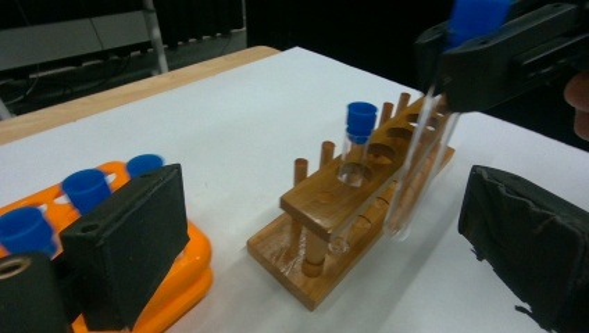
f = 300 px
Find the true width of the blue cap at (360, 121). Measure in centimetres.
1.5 centimetres
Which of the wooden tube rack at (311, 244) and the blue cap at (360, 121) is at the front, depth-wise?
The blue cap
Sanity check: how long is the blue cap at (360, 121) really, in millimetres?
23 millimetres
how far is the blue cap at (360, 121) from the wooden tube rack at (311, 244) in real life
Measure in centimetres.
8.0 centimetres
